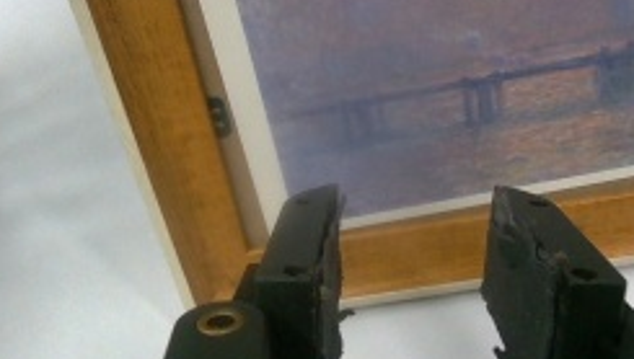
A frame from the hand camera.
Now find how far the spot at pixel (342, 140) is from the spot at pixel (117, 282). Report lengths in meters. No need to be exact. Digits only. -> 0.13
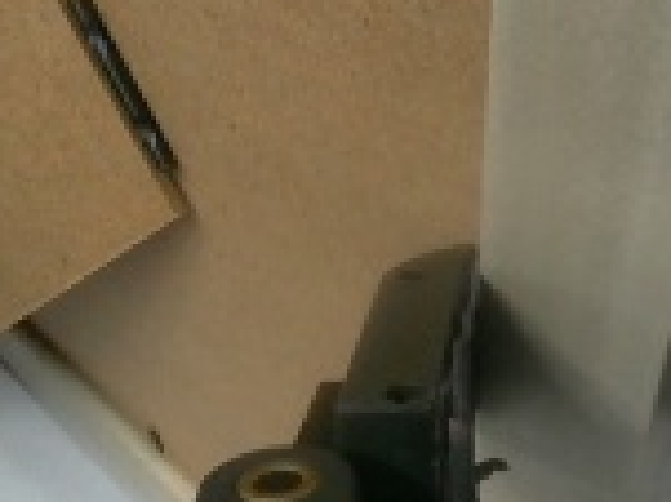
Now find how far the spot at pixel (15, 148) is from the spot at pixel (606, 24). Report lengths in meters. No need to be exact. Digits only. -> 0.14
